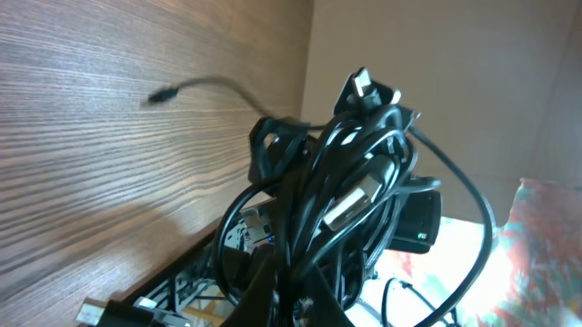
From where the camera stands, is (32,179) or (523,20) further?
(523,20)

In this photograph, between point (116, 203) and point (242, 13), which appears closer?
point (116, 203)

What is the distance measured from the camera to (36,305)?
0.265 metres

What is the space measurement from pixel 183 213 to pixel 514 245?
2.323 m

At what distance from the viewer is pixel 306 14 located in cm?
82.4

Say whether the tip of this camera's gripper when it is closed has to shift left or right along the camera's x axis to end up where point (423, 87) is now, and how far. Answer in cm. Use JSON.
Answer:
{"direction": "right", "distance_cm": 37.6}

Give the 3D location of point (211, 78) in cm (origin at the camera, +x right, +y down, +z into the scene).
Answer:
(-12.4, -13.2, 45.3)

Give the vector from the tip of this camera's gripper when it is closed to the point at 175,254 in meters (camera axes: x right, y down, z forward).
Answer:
(-0.178, 0.106, 0.358)

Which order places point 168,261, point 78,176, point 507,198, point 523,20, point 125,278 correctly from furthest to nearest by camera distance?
point 507,198 → point 523,20 → point 168,261 → point 125,278 → point 78,176

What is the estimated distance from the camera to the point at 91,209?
298mm

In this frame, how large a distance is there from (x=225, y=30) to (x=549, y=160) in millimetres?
865

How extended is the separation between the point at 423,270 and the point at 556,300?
0.816 meters

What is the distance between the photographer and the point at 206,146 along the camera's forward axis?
0.478m

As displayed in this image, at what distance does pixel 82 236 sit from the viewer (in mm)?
294

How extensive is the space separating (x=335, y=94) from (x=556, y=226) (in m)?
1.921

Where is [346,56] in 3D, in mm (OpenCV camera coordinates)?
(163, -324, 885)

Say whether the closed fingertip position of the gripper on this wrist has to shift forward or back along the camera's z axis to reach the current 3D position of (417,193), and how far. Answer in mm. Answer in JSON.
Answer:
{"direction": "forward", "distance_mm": 197}

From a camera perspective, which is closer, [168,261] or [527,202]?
[168,261]

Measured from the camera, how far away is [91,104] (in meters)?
0.277

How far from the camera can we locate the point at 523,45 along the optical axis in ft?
2.442

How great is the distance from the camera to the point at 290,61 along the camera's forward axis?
0.767 meters

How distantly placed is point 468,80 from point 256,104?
0.592 m

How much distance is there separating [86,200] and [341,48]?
2.594ft

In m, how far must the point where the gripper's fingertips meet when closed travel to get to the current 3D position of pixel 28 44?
0.267

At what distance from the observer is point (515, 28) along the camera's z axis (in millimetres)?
744

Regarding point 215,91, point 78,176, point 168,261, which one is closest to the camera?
point 78,176

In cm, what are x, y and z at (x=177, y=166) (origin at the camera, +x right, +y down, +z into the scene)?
(-16.1, 0.3, 41.7)
